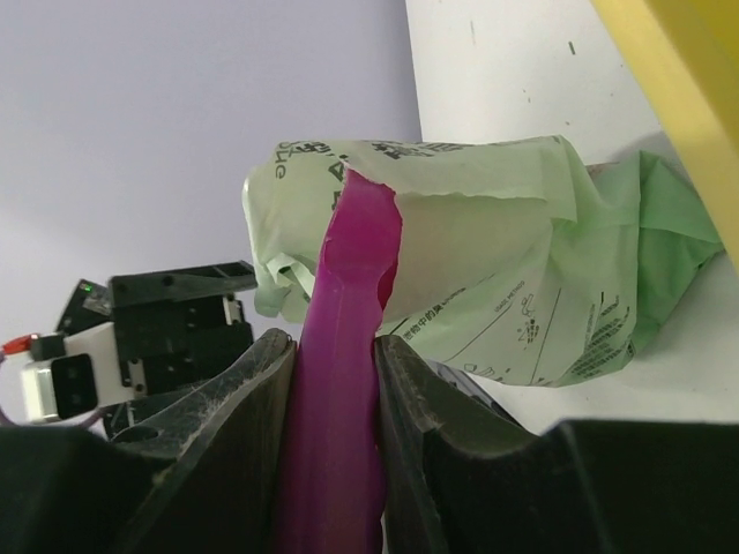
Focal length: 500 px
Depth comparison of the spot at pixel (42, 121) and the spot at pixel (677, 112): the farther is the spot at pixel (42, 121).
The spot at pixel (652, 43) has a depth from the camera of 109 millimeters.
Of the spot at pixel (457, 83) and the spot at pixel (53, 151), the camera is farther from the spot at pixel (53, 151).
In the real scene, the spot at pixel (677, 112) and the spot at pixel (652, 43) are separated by 16 millimeters, point to point.
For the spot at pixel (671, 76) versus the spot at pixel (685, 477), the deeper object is the spot at pixel (671, 76).
